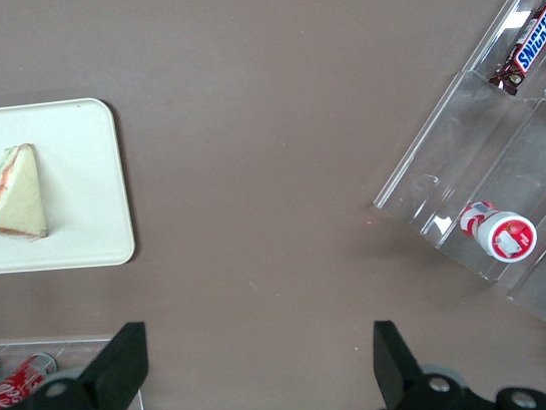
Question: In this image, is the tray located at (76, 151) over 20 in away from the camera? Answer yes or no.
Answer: Yes.

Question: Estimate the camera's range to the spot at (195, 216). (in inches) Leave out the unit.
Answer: 24.6

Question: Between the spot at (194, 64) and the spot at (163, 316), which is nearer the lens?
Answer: spot at (194, 64)

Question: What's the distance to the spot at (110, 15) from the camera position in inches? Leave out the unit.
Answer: 22.5

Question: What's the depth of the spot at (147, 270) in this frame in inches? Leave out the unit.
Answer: 25.8

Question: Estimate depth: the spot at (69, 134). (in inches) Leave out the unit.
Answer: 24.1

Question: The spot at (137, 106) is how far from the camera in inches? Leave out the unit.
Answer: 23.4

